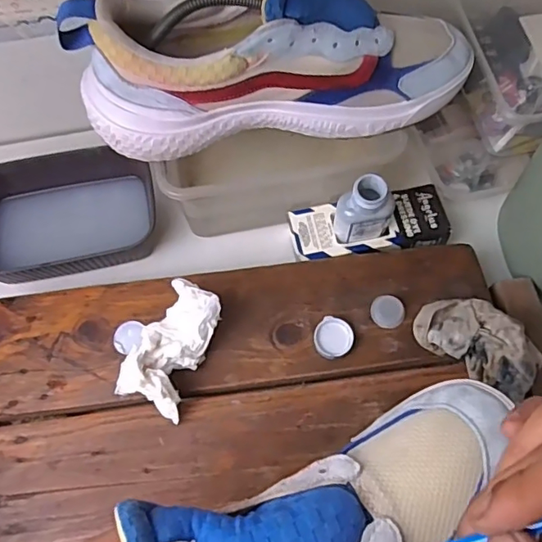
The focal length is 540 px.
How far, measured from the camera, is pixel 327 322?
1.410ft

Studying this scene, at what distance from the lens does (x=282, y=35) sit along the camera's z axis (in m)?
0.341

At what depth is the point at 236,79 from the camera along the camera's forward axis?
1.213 feet

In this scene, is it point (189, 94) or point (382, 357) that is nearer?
point (189, 94)

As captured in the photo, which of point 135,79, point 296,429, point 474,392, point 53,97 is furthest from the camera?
point 53,97

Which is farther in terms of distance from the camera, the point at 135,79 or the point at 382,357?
the point at 382,357

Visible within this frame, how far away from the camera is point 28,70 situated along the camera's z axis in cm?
50.1

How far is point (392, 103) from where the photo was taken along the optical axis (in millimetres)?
407

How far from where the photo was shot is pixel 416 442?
264 millimetres

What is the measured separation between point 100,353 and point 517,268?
0.360 metres

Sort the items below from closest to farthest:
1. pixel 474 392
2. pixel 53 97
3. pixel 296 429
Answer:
pixel 474 392, pixel 296 429, pixel 53 97

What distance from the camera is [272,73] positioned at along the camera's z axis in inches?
14.61

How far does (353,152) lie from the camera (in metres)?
0.520

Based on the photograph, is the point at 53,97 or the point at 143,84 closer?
the point at 143,84

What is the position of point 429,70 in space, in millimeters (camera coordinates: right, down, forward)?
(121, -153, 397)

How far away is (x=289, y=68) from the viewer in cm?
36.7

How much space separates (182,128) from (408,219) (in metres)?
0.219

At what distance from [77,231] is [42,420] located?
0.185 meters

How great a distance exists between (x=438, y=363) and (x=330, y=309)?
95 millimetres

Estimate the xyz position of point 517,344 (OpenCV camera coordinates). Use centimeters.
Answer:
(18.1, 5.3, 39.0)

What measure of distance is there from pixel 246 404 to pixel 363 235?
178 mm

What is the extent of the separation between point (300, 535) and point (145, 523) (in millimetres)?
64

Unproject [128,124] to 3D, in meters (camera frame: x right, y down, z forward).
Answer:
(-0.104, -0.107, 0.390)
